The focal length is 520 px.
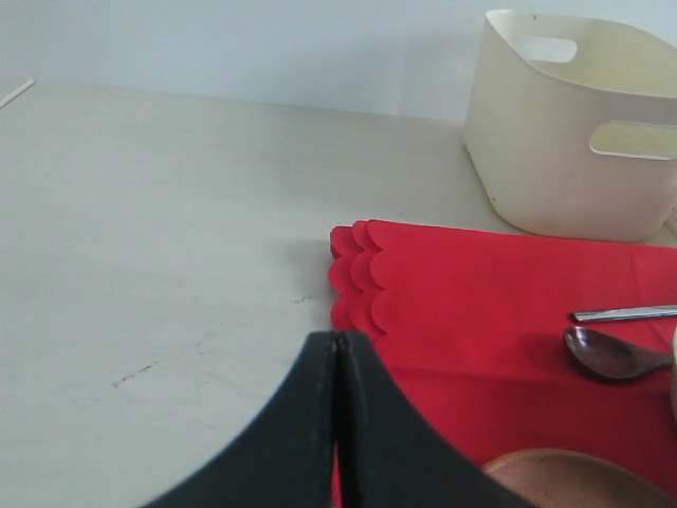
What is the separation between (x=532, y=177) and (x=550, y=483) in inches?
10.15

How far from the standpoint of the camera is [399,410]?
0.084 m

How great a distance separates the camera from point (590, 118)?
392 mm

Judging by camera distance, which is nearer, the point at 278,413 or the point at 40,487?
the point at 278,413

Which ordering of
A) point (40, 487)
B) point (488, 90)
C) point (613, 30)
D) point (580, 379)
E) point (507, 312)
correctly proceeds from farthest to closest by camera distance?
1. point (613, 30)
2. point (488, 90)
3. point (507, 312)
4. point (580, 379)
5. point (40, 487)

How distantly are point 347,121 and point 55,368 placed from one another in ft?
1.451

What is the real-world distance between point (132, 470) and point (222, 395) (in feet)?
0.199

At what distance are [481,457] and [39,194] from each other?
0.415 metres

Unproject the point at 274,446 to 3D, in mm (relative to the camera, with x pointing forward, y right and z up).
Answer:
(72, -8, -30)

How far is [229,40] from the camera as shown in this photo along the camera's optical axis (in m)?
0.629

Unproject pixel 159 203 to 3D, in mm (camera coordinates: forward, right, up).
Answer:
(469, -159, 24)

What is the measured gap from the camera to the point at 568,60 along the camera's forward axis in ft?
2.000

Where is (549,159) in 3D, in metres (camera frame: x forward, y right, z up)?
(0.431, 0.175, 0.059)

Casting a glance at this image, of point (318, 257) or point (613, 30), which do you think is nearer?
point (318, 257)

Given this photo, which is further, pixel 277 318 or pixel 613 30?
pixel 613 30

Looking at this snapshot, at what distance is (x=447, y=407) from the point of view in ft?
1.024

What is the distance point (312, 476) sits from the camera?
0.211 ft

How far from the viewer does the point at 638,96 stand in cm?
37.4

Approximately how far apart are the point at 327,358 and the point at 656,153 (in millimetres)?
513

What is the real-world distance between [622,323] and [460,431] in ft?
0.572

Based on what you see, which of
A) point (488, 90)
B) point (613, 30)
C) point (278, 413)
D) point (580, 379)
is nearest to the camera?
point (278, 413)

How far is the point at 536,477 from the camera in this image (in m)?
0.276

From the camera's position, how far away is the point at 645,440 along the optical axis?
0.307 meters
